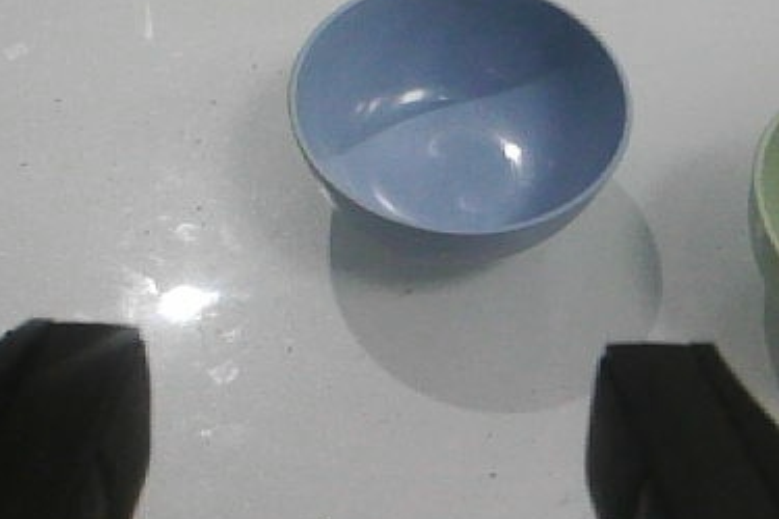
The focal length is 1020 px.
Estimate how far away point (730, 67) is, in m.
0.483
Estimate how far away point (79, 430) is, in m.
0.093
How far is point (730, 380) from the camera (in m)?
0.102
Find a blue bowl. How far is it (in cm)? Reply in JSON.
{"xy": [458, 108], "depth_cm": 45.8}
